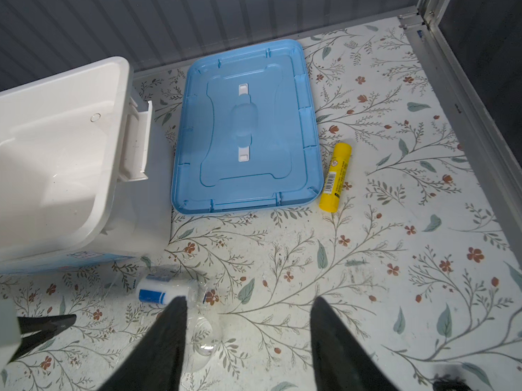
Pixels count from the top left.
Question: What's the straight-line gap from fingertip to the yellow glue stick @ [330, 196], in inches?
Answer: around 10.2in

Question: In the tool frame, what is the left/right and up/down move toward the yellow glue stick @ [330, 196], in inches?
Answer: right 4.5in; down 3.3in

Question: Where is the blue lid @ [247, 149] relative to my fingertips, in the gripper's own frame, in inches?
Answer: right 0.1in; down 2.4in; forward 12.6in

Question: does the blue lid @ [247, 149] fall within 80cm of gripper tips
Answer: yes

